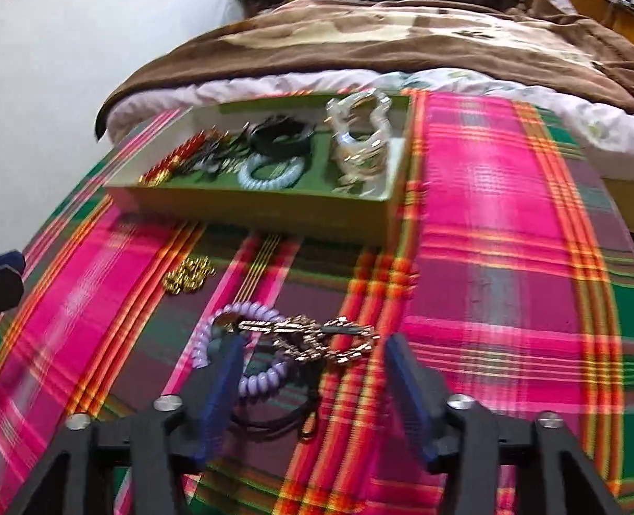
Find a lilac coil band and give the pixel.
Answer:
(257,379)

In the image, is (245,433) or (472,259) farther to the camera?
(472,259)

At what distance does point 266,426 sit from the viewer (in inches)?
4.91

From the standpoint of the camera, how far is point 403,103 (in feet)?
0.795

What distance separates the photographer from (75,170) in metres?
1.103

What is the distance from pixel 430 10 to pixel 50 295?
5.724ft

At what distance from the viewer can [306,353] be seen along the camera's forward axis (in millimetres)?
137

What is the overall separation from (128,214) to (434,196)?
10.00 inches

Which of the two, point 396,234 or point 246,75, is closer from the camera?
point 396,234

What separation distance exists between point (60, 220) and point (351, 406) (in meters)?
0.371

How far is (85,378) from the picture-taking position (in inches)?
5.91

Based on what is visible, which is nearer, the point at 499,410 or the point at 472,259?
the point at 499,410

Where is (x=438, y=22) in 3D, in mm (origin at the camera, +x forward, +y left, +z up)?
(865, -444, 850)

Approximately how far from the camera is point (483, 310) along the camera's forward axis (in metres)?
0.143

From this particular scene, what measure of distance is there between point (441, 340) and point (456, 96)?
11.47 inches

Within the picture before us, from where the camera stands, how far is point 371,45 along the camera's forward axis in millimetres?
634

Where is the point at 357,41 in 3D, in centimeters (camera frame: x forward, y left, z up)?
(69.4, -10.7, 56.3)

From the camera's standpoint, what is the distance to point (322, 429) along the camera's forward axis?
0.120 m
